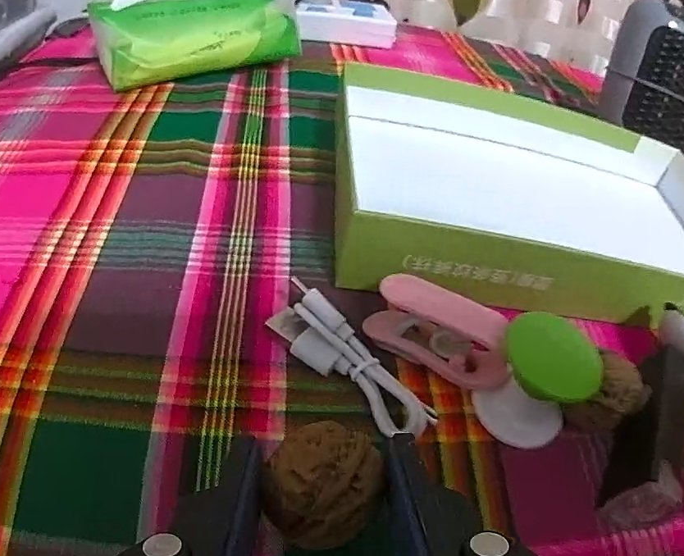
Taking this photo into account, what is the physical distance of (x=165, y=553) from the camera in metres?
0.070

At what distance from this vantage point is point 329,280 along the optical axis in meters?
0.190

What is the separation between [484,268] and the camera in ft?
0.579

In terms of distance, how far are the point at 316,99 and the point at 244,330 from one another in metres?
0.190

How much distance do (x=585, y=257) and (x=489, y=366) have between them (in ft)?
0.188

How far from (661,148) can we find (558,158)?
8.2 centimetres

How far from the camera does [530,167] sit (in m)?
0.287

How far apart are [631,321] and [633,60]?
23.5 centimetres

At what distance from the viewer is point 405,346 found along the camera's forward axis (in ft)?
0.535

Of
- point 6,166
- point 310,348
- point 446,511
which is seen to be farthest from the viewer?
point 6,166

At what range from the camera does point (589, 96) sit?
45.5cm

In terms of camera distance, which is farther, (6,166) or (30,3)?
(30,3)

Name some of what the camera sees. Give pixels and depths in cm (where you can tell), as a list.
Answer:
- pink clip (439, 338): 16.2 cm
- white cable (348, 346)
- walnut (321, 485): 10.3 cm
- green-and-white box (521, 256): 17.2 cm

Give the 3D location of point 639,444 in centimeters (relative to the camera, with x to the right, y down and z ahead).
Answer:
(9.5, 5.1, 13.4)

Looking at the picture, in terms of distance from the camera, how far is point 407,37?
468 mm

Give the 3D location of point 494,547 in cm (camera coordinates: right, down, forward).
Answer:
(2.6, 4.5, 7.3)

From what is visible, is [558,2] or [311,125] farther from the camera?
[558,2]

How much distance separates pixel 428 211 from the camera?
23.2 cm
